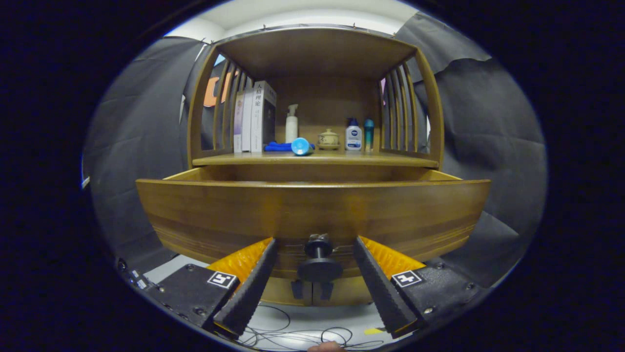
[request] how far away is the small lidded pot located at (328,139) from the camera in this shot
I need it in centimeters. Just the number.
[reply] 51.4
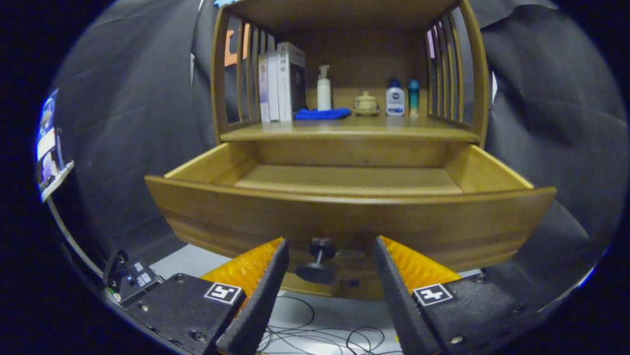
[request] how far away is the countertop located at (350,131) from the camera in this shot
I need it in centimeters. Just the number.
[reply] 33.5
